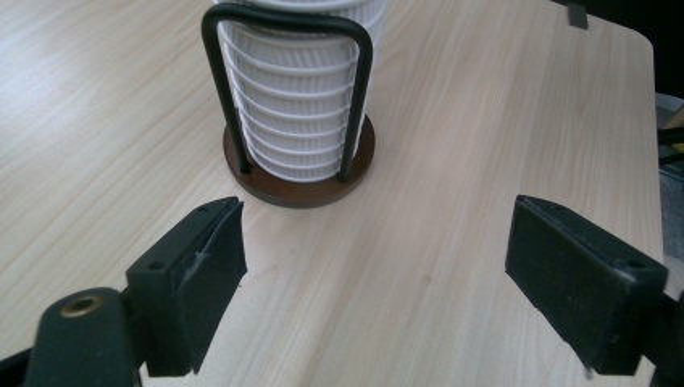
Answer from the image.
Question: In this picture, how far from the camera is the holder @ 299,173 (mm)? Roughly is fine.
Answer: 223

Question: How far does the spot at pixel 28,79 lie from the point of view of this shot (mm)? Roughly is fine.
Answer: 262

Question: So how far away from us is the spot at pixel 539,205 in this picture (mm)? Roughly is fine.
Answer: 80

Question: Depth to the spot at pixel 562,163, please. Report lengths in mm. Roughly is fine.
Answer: 282

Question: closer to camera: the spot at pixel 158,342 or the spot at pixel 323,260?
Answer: spot at pixel 158,342

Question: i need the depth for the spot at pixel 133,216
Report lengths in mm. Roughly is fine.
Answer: 218

